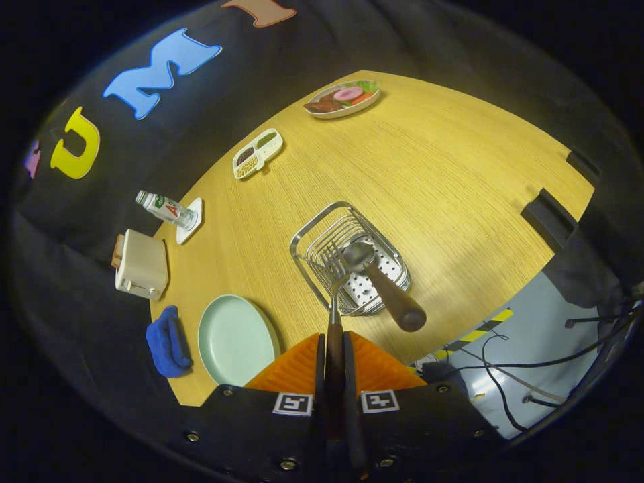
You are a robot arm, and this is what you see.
Input: How far does the camera sit from the divided dish seen at (258,153)? A rough figure will do. Reply in plain English.
Output: The camera's distance to the divided dish seen at (258,153) comes out to 536 millimeters.
Input: Estimate the camera's range to the blue cloth seen at (168,342). A rough figure will do. Reply in plain English.
Output: The blue cloth seen at (168,342) sits 360 millimeters from the camera.
Input: Find the depth of the pale green plate seen at (235,339). A rough figure will do. Reply in plain English.
Output: The distance from the camera to the pale green plate seen at (235,339) is 325 millimeters.
Input: Tell me the distance from the camera to the wooden table seen at (449,181). A rough figure will do. Reply in plain English.
Output: By my estimate, the wooden table seen at (449,181) is 268 millimeters from the camera.
Input: How far from the spot at (155,212) is the small bottle seen at (164,208)? A rough figure will do. Reply in plain English.
Output: From the small bottle seen at (164,208) to the spot at (155,212) it is 33 millimeters.
Input: I'm trying to figure out if the small bottle seen at (164,208) or the spot at (269,104) is closer to the camera. Which? Reply in plain English.
Output: Between the small bottle seen at (164,208) and the spot at (269,104), the one more in the foreground is the small bottle seen at (164,208).
